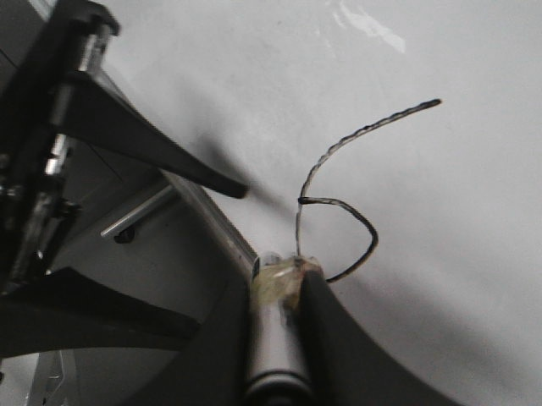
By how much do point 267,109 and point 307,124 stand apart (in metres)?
0.03

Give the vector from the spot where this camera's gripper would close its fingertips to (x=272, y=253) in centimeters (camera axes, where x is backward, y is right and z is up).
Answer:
(-13.0, -0.2, -0.4)

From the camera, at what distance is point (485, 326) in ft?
0.56

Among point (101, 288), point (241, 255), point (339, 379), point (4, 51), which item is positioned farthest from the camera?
point (4, 51)

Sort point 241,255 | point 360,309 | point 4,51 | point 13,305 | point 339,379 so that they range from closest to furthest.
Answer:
point 339,379, point 13,305, point 360,309, point 241,255, point 4,51

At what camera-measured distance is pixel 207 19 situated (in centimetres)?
27.4

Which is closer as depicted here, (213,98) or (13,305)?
(13,305)

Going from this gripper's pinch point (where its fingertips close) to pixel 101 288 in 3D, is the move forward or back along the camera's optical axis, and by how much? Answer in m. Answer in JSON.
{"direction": "forward", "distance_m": 0.053}

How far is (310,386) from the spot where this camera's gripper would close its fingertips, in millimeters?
39

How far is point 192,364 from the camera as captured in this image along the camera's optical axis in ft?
0.23

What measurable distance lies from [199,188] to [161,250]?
3.700ft

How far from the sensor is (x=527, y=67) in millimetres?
151

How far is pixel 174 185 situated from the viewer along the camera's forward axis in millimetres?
316

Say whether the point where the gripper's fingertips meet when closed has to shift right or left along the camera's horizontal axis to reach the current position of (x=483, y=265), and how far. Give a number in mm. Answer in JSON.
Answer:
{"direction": "right", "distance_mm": 84}

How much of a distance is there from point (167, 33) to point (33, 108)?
0.584ft

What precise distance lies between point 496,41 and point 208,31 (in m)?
0.18

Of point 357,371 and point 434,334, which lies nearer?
point 357,371

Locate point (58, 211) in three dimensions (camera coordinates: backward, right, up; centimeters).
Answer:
(-18.2, -9.4, -0.7)

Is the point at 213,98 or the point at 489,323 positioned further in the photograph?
the point at 213,98

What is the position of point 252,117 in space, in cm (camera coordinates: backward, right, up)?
(-25.3, -1.3, 4.7)

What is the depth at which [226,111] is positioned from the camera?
270 millimetres

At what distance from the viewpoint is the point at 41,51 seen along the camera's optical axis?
0.15 m

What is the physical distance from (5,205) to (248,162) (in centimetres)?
13.6

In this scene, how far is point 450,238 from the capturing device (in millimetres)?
178

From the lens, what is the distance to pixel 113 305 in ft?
0.52

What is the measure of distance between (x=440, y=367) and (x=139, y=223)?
53.13 inches

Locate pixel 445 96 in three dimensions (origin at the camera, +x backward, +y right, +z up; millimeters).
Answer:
(-172, 70, 40)
